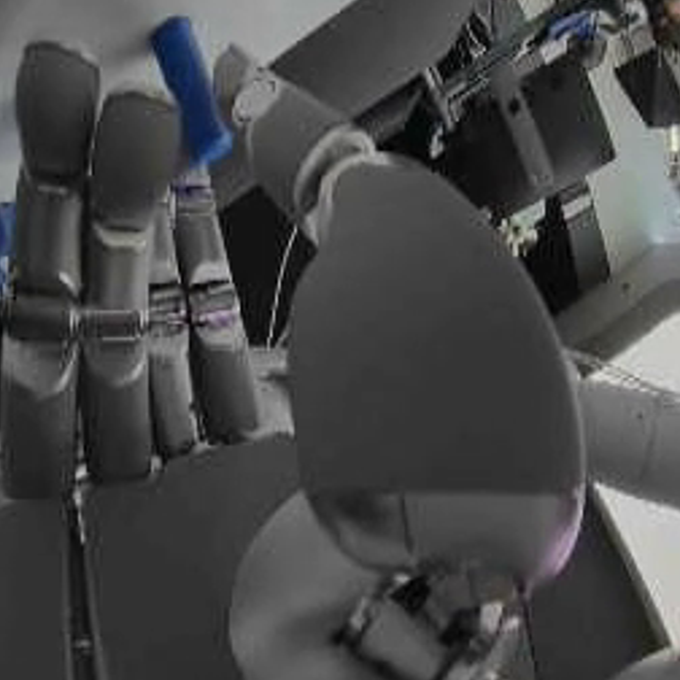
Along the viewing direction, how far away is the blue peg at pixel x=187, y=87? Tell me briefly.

Approximately 9.5 centimetres.

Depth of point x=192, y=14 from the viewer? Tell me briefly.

About 10.1 centimetres from the camera.

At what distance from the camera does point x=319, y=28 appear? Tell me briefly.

Looks like 19.0 centimetres.

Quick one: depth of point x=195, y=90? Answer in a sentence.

It's about 9.6 centimetres away.

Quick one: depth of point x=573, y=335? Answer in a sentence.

Its depth is about 266.2 centimetres.

